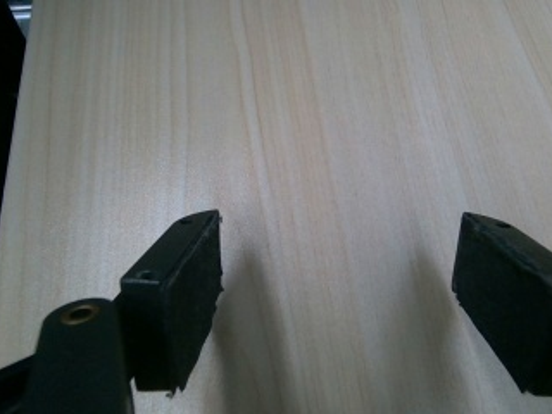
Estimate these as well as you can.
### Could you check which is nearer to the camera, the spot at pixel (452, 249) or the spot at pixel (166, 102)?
the spot at pixel (452, 249)

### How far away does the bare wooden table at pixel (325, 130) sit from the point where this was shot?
roughly 13.0 cm

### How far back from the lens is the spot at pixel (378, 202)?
roughly 11.9 cm

